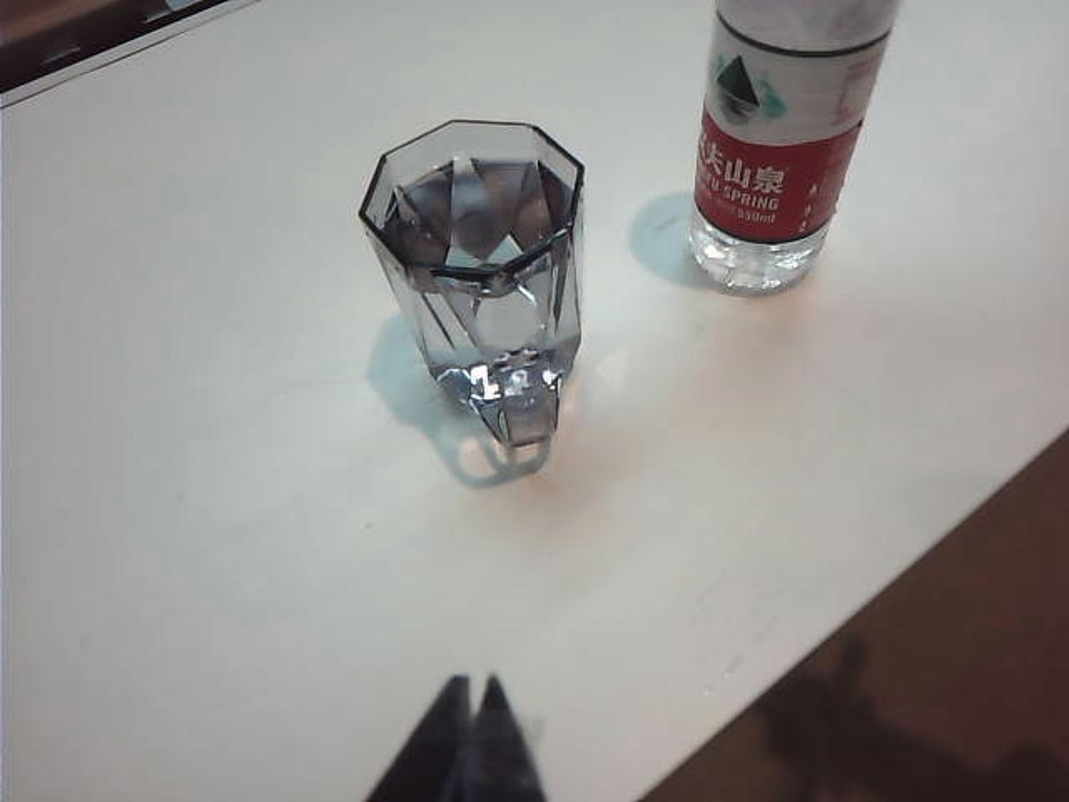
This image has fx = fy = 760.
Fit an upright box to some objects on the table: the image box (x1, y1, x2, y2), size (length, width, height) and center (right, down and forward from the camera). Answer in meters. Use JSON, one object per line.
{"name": "clear drinking glass", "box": [359, 120, 583, 446], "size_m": [0.079, 0.078, 0.102], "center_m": [-0.016, -0.044, 0.308]}

